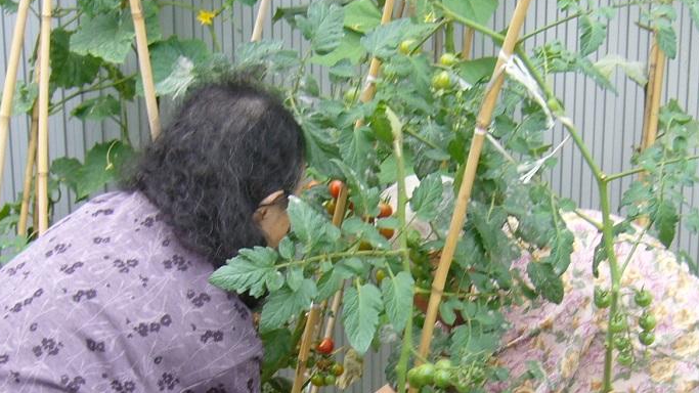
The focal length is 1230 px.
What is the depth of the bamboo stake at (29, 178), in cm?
233.6
